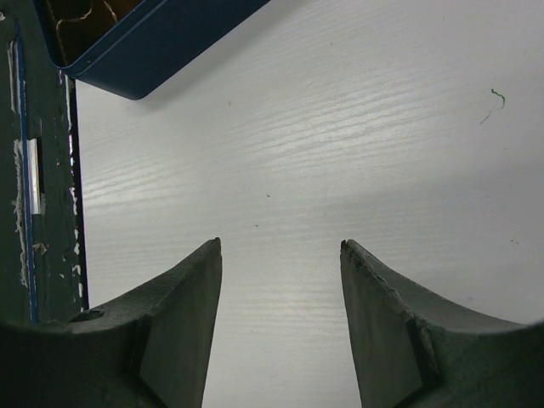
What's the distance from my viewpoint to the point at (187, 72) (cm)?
Close to 26.7 centimetres.

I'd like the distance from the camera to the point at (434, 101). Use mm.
Estimated at 193 millimetres.

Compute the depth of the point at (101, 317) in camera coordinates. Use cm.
Approximately 7.4 centimetres.

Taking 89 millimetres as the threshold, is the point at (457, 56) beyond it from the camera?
yes

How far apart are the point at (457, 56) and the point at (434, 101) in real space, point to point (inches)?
Best guess: 1.0 inches.

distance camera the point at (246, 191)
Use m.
Depth: 0.241 metres.

